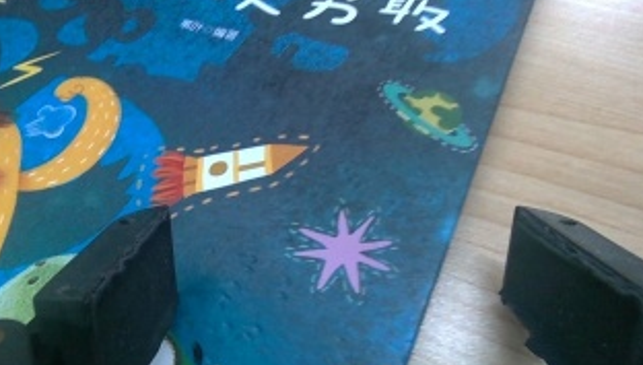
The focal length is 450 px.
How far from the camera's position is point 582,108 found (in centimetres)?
13.2

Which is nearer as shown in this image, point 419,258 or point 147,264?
point 147,264

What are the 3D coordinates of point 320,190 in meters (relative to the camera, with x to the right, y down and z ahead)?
(0.000, 0.002, 0.113)

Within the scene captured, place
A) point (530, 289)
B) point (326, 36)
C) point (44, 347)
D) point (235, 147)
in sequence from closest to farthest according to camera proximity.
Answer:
1. point (44, 347)
2. point (530, 289)
3. point (235, 147)
4. point (326, 36)

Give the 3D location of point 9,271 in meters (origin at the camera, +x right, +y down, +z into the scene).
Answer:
(-0.079, 0.022, 0.108)

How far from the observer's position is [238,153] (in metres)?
0.122

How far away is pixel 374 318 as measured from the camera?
0.311 feet

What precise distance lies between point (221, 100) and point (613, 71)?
4.60 inches

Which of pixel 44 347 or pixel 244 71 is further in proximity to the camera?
pixel 244 71

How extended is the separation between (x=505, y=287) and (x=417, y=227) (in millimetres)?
24

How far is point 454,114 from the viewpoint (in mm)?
123

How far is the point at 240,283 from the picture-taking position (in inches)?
4.00

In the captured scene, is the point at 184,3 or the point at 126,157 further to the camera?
the point at 184,3

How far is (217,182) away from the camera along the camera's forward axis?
117 mm

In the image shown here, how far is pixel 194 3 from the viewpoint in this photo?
159mm

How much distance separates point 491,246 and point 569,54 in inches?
2.86

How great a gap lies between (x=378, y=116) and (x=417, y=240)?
1.50 inches

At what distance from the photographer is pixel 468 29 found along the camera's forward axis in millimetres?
140

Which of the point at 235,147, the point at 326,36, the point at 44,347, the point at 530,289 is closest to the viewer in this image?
the point at 44,347

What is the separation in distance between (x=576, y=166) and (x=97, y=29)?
0.520 feet

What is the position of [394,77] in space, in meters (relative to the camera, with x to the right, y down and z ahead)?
(0.021, -0.030, 0.132)

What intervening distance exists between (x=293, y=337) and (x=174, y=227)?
0.042m

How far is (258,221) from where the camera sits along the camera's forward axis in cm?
11.0
